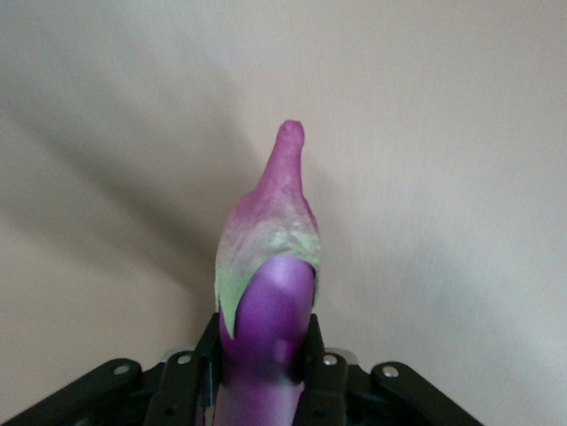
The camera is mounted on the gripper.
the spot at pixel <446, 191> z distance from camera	18.2 centimeters.
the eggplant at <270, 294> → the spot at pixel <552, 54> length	17.7 centimeters.
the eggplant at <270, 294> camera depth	10.8 centimeters.
